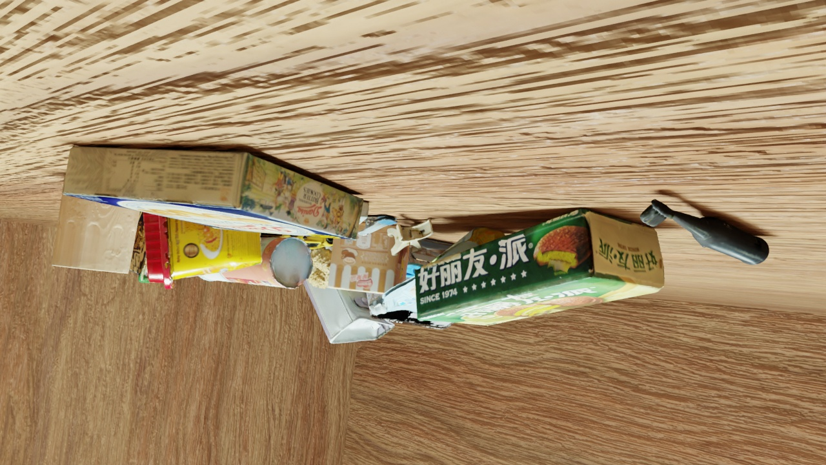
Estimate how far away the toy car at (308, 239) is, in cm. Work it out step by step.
Edge pixels: (261, 237), (333, 239)
Actual span ≈ 11.2 cm
Span in the image = sqrt((333 - 261)^2 + (239 - 237)^2) = 72 px
Focal length ≈ 590 px
Distance from the camera = focal length * actual span / span in the image = 590 * 11.2 / 72 = 91.8 cm
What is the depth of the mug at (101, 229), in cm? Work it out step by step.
Edge pixels: (56, 229), (135, 242)
Actual span ≈ 9.5 cm
Span in the image = sqrt((135 - 56)^2 + (242 - 229)^2) = 80 px
Distance from the camera = focal length * actual span / span in the image = 590 * 9.5 / 80 = 70.1 cm
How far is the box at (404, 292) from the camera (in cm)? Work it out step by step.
Edge pixels: (428, 239), (428, 328)
Actual span ≈ 15.1 cm
Span in the image = 328 - 239 = 89 px
Distance from the camera = focal length * actual span / span in the image = 590 * 15.1 / 89 = 100.1 cm
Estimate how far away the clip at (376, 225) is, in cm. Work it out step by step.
Edge pixels: (357, 232), (396, 219)
Actual span ≈ 5.0 cm
Span in the image = sqrt((396 - 357)^2 + (232 - 219)^2) = 41 px
Distance from the camera = focal length * actual span / span in the image = 590 * 5.0 / 41 = 72.0 cm
